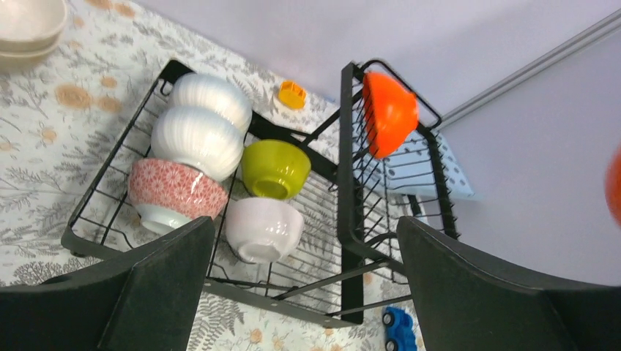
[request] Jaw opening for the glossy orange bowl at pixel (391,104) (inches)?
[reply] about 2.6 inches
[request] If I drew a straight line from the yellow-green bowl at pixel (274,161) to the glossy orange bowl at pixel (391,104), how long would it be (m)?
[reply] about 0.183 metres
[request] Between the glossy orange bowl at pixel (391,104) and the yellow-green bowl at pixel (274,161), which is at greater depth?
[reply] the yellow-green bowl
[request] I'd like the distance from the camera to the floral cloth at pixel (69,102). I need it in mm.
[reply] about 405 millimetres
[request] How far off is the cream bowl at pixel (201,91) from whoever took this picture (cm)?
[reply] about 40.8 centimetres
